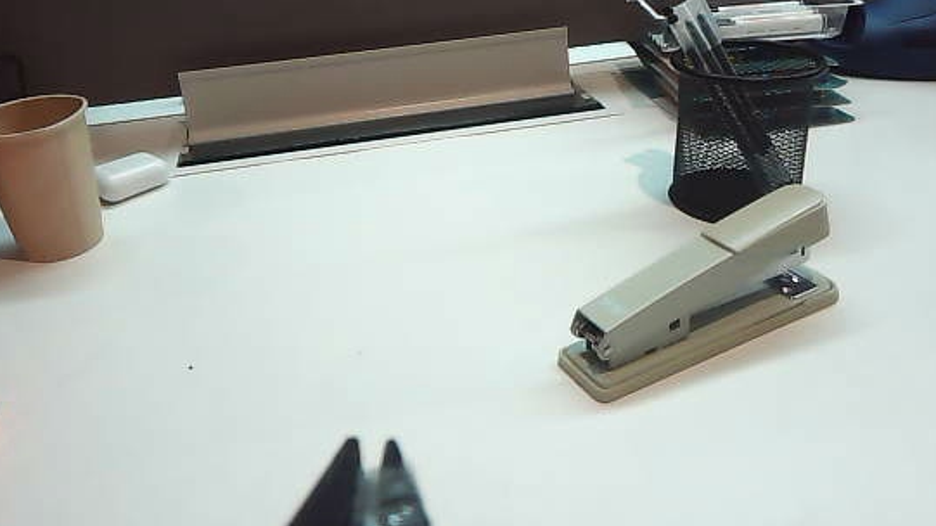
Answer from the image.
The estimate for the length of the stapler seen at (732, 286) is 15.1cm.
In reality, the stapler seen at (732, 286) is 5.4cm wide.
